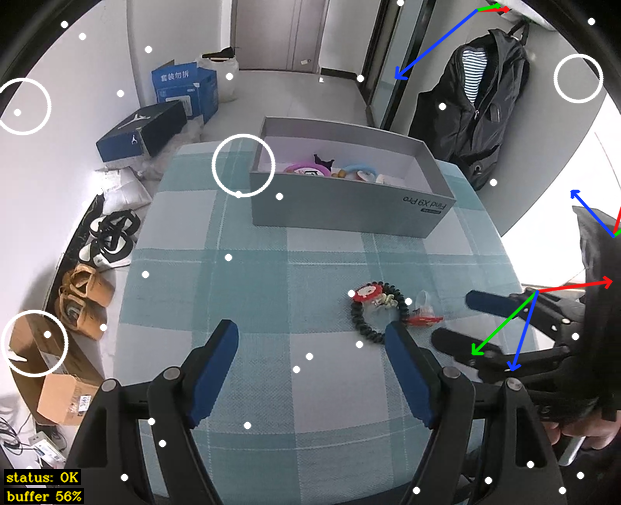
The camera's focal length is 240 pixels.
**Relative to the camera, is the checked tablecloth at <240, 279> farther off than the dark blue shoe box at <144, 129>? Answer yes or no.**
no

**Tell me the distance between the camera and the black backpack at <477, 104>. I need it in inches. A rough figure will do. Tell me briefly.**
Somewhere near 12 inches.

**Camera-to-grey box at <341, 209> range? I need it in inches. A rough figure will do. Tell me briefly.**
Maybe 8 inches.

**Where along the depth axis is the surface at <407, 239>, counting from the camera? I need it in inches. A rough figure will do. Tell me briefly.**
I'd say 9 inches.

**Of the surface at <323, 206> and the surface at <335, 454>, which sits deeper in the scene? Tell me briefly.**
My answer is the surface at <323, 206>.

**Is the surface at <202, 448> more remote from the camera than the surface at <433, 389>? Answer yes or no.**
yes

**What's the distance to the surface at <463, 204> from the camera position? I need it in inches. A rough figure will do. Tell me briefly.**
The surface at <463, 204> sits about 11 inches away.

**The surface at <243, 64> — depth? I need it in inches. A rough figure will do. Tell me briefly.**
64 inches.

